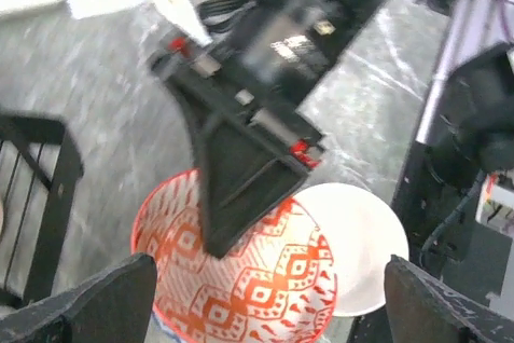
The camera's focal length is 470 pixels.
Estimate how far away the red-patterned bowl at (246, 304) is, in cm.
26.2
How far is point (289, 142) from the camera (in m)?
0.26
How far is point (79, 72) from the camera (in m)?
0.49
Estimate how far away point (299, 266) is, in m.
0.29
